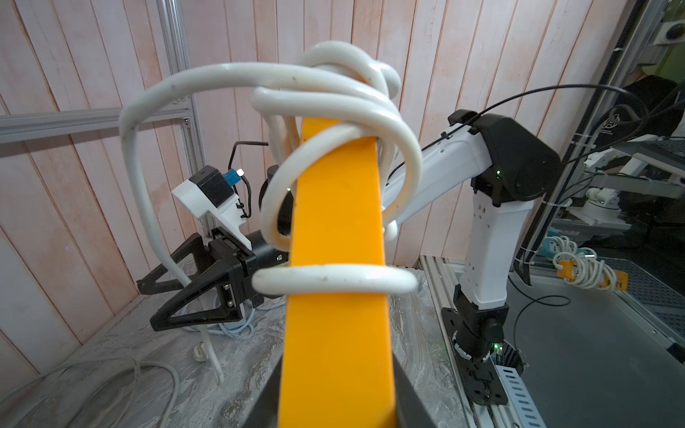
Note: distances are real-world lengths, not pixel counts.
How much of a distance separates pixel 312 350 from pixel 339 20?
68.6 centimetres

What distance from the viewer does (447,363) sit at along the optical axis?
1.557 feet

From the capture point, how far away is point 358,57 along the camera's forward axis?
0.082 metres

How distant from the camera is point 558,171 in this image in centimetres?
30.7

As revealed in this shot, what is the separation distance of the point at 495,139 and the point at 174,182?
745 mm

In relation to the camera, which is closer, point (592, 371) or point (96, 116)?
point (96, 116)

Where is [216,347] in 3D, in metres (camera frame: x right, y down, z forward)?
(-0.237, 0.237, 0.474)

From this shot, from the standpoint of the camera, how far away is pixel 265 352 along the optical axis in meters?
0.471

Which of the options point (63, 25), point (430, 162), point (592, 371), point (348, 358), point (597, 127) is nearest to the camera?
point (348, 358)

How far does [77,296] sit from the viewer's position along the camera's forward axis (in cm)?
46.1

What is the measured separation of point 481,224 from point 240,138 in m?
0.638

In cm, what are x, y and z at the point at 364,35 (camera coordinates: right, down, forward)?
(6.8, -40.9, 57.0)

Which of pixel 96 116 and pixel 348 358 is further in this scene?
pixel 96 116

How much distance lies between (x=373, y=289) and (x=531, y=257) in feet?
2.798

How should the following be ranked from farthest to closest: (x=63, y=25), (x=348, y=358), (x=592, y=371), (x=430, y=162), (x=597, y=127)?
(x=597, y=127) > (x=592, y=371) > (x=63, y=25) > (x=430, y=162) > (x=348, y=358)

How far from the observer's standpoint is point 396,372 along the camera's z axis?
0.217 ft

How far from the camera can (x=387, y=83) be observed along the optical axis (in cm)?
9.2

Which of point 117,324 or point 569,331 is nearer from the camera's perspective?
point 117,324

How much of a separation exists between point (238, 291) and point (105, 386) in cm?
39.1

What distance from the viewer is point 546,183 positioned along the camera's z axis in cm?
31.2

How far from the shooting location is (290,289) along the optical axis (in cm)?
6.4

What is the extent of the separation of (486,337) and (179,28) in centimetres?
92.4

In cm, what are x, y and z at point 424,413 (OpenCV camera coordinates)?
(2.1, 4.3, 5.6)
